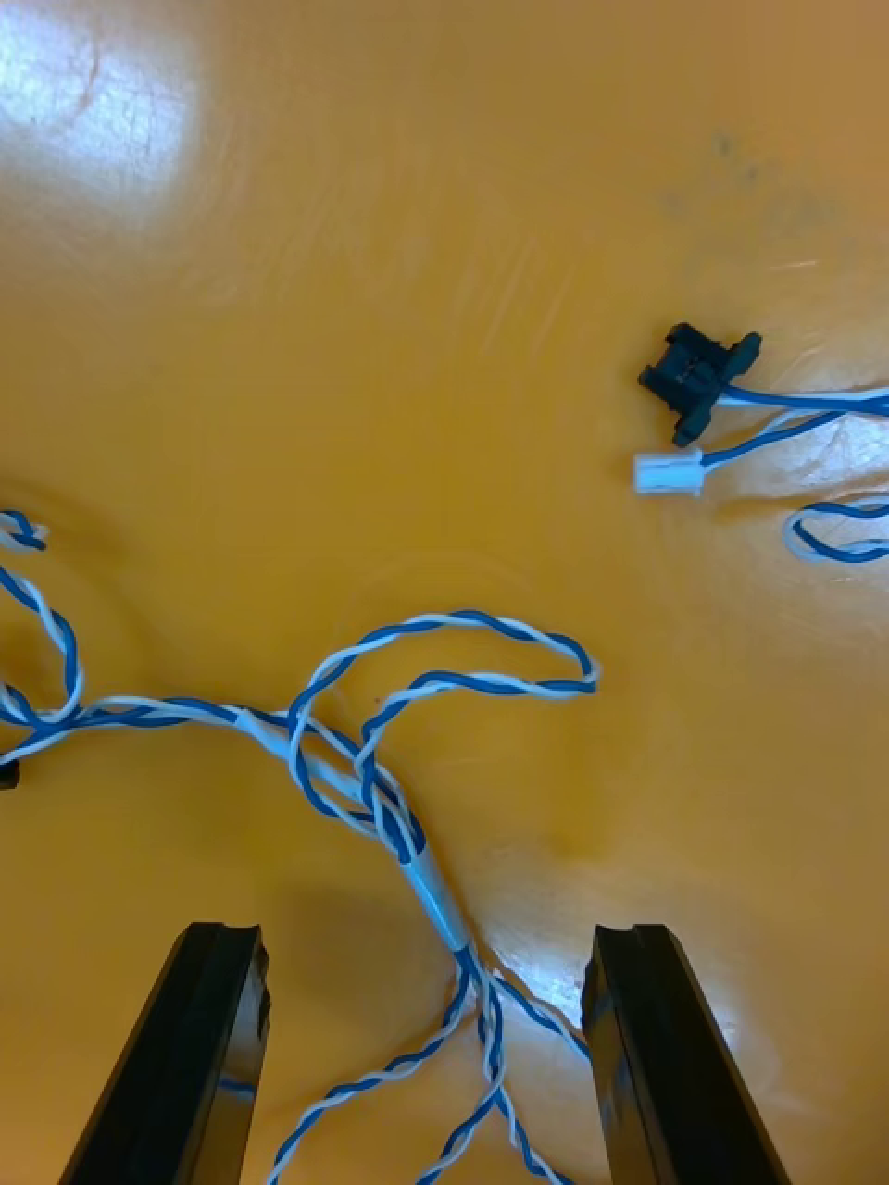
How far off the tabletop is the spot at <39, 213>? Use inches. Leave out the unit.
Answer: 0.0
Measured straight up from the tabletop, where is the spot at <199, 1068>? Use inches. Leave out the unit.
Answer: 1.5
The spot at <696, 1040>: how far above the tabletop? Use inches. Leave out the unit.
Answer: 1.3
